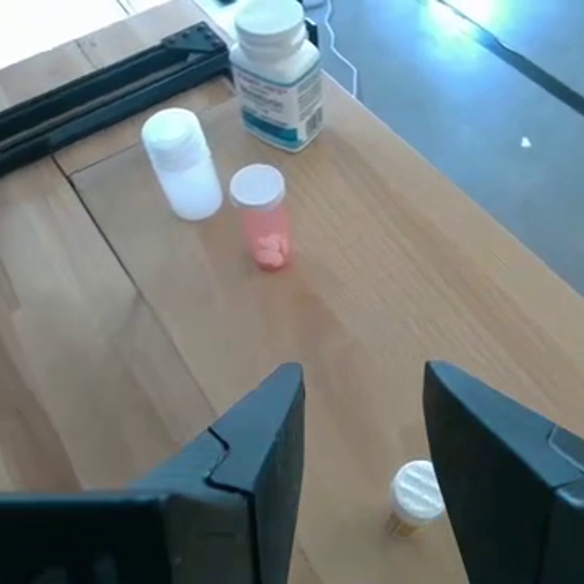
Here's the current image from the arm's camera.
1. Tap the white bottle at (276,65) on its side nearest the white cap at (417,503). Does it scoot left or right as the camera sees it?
Left
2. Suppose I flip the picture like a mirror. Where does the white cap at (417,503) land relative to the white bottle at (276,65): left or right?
Left
